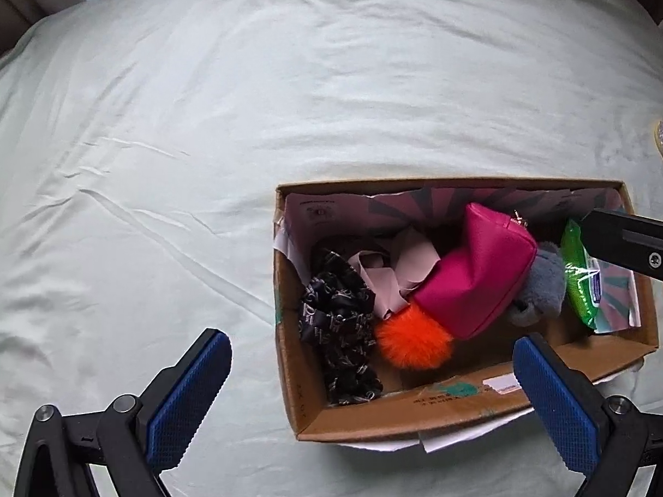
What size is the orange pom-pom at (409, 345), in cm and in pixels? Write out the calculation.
Real span ≈ 4.9 cm
Edge pixels: (391, 364), (435, 320)
Span in the image = √((435 - 391)² + (364 - 320)²) = 62 px
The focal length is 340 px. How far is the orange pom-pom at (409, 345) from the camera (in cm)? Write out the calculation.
Distance = focal length · real span / span in the image = 340 · 4.9 / 62 = 26.9 cm
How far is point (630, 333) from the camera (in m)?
0.247
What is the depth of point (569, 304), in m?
0.310
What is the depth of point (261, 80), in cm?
35.9
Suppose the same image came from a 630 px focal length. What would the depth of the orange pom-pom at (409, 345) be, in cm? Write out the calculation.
Distance = focal length · real span / span in the image = 630 · 4.9 / 62 = 49.8 cm
